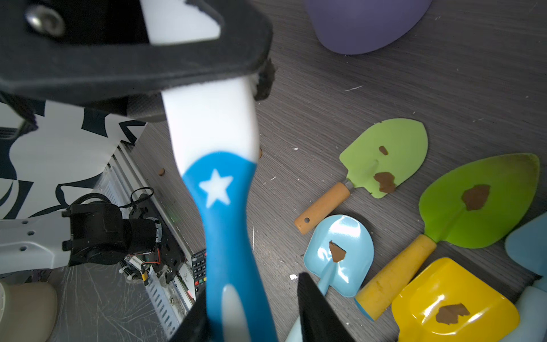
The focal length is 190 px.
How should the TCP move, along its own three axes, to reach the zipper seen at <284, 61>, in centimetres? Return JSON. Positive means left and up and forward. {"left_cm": null, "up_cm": null, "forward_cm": null}
Give a pixel on the blue starred handle, and its distance along the optical axis in centimetres. Return JSON. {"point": [218, 189], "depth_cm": 6.8}
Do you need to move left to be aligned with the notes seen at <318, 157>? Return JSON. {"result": null}
